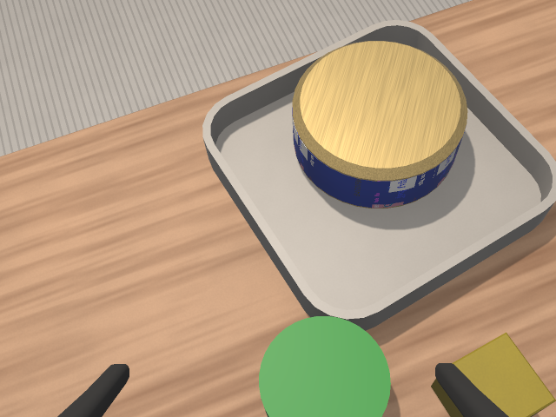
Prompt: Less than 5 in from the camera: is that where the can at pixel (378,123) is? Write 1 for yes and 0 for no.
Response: 0

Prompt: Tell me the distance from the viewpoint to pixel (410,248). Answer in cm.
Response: 30.7

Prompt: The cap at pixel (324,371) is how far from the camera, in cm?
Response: 25.9

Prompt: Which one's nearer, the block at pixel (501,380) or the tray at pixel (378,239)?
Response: block

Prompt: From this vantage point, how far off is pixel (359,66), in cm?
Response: 31.8

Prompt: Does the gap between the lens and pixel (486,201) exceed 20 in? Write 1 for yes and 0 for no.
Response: 0

